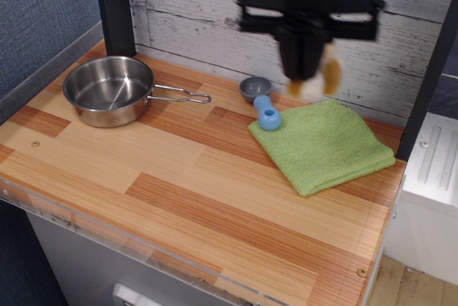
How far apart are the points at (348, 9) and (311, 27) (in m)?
0.032
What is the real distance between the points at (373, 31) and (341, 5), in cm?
3.1
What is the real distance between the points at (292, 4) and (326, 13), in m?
0.024
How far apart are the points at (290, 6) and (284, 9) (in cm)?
0.5
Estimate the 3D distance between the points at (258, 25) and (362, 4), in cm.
7.6
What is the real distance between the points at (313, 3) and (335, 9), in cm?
1.6
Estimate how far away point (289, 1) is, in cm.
33.4
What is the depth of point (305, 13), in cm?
33.6
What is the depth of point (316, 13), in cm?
33.5
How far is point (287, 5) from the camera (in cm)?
33.8
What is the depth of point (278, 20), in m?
0.362
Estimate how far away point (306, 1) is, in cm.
33.1
